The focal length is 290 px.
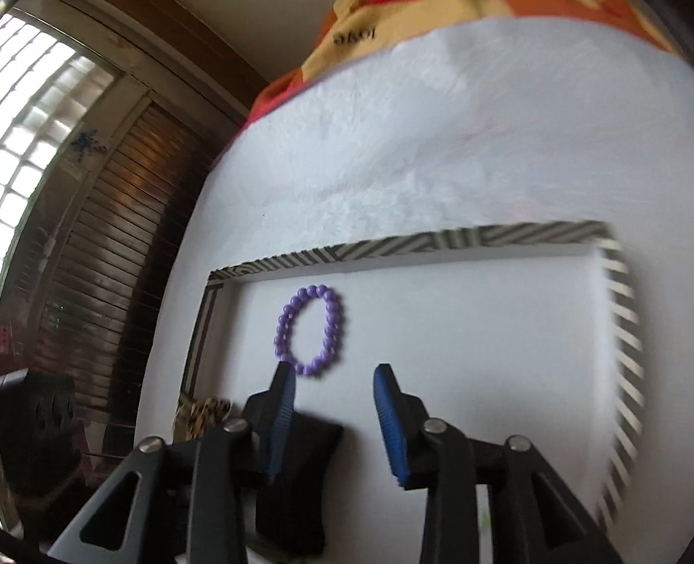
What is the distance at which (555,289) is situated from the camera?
138 mm

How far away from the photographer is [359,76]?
24.2 centimetres

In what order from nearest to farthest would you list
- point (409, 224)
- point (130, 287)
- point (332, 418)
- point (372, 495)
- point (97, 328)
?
1. point (372, 495)
2. point (332, 418)
3. point (409, 224)
4. point (97, 328)
5. point (130, 287)

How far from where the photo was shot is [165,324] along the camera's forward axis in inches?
13.82

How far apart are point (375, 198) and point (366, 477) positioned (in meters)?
0.213

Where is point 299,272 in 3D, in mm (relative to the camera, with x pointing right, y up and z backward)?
(-39, 8, -235)

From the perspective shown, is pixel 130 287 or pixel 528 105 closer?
pixel 528 105

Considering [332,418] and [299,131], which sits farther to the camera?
[299,131]

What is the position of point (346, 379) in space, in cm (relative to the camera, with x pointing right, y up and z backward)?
(0.0, -6.5, -18.6)

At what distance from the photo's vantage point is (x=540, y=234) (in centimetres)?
13.1

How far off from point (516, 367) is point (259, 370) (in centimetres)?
19.5

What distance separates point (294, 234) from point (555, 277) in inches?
8.94

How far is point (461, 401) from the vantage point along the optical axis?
0.143 metres

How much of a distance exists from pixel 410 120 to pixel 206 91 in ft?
1.806

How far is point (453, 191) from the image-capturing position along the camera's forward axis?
201 millimetres

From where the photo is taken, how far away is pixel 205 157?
53.2cm

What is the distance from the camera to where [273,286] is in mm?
256

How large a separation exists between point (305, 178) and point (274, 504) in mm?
288

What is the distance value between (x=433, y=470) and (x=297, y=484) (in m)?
0.124

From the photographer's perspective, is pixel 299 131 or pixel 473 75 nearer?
pixel 473 75

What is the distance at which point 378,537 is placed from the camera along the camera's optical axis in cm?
12.6

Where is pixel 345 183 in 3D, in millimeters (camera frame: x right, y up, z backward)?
(-1, 92, -256)

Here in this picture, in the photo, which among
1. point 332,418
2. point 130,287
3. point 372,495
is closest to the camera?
point 372,495
